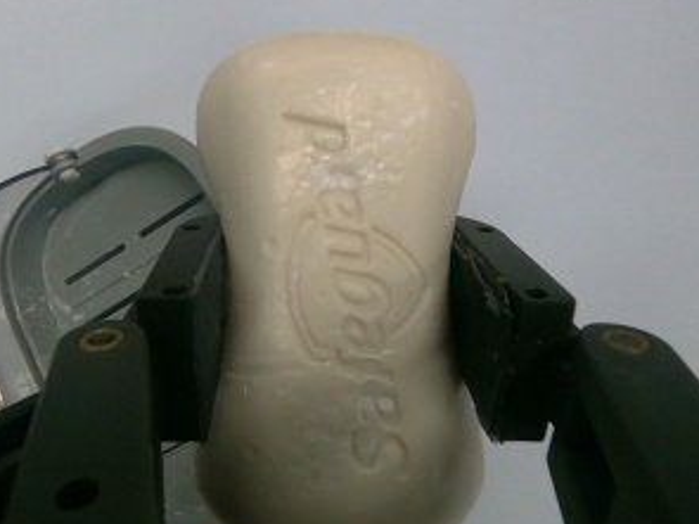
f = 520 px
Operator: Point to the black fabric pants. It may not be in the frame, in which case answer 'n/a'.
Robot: n/a
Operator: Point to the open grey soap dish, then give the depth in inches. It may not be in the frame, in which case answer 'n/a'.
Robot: (79, 252), 6.2 in
